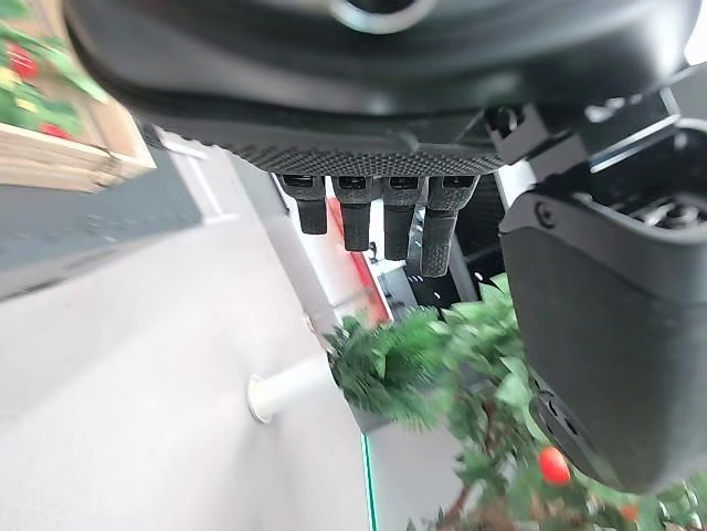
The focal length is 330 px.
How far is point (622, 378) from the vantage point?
0.204 ft

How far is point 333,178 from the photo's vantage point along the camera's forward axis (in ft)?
0.399

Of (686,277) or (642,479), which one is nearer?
(686,277)

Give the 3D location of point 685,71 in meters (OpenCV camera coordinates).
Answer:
(0.046, -0.030, 0.049)

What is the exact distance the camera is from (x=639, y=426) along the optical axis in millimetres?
65

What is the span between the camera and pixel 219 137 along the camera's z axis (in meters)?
0.060

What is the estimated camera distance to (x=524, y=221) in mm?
68

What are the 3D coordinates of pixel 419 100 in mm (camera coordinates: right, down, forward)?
(7, -26, 50)

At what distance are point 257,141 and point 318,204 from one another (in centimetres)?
9.0

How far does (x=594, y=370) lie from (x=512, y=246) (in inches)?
1.16

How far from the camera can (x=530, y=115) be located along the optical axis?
0.172ft

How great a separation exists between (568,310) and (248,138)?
0.224 feet

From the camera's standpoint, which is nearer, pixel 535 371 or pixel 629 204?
pixel 629 204

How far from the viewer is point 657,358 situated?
5.5 centimetres

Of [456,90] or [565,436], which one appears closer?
[456,90]

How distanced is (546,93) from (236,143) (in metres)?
0.052

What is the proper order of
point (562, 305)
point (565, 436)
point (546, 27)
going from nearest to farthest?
point (546, 27) < point (562, 305) < point (565, 436)

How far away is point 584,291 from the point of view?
0.061 m

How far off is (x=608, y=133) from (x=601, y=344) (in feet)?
0.121

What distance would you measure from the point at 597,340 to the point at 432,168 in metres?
0.049

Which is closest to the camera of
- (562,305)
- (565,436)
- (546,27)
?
(546,27)

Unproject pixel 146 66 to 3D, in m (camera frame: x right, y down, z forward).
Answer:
(-0.032, -0.030, 0.048)

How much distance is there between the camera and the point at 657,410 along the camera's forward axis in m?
0.060
